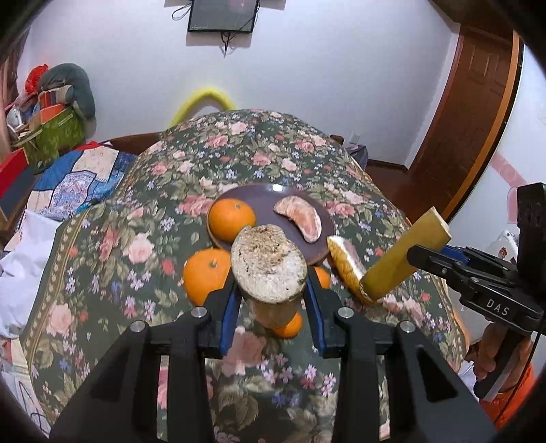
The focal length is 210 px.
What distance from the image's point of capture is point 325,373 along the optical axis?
0.552 ft

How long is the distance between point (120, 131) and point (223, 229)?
4.998ft

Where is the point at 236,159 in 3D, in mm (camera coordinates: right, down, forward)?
(-83, -133, 449)

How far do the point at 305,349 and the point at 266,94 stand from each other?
4.876ft

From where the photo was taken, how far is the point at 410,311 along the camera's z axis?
238 millimetres

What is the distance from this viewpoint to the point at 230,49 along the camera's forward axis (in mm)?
983

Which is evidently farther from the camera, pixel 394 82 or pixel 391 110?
pixel 391 110

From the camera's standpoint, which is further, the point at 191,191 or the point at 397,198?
the point at 397,198

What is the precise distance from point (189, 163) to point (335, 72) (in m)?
1.389

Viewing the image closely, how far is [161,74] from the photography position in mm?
966

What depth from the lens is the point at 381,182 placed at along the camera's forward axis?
1800 millimetres

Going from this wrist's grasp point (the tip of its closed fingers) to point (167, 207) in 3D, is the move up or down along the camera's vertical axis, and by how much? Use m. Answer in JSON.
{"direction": "up", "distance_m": 0.054}

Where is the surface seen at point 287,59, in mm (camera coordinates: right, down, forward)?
(91, -1075, 1107)

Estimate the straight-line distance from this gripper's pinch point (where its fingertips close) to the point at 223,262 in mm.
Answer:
92

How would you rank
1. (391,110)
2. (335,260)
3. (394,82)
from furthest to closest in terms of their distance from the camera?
(391,110)
(394,82)
(335,260)

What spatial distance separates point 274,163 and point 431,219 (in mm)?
388

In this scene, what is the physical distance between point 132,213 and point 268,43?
1357 mm

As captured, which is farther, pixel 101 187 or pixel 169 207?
pixel 101 187

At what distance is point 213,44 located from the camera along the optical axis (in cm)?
92.9

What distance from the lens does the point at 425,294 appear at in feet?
0.915

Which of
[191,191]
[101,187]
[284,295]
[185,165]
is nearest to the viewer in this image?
[284,295]

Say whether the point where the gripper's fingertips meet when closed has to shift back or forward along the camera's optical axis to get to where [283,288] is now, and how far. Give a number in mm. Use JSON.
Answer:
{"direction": "back", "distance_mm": 41}

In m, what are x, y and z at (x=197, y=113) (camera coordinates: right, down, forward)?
(-0.523, -0.729, 1.236)

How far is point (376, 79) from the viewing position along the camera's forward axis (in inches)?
50.52

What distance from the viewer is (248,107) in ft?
4.333

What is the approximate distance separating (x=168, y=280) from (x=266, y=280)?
180 mm

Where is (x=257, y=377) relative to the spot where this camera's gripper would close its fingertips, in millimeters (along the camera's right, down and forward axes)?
(-16, 116, 28)
